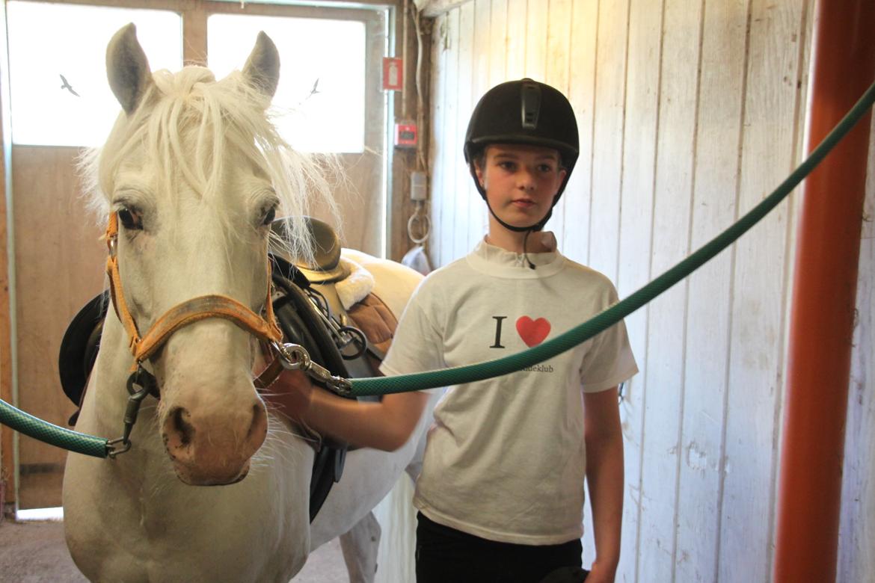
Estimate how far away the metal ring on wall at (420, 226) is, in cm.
340.8
